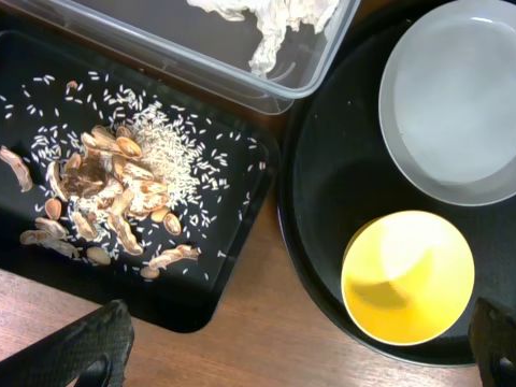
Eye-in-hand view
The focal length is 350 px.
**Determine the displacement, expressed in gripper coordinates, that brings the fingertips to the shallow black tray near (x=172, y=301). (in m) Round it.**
0.12 left, 0.16 down, 0.18 forward

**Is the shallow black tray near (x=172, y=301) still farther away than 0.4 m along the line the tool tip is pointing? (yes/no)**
no

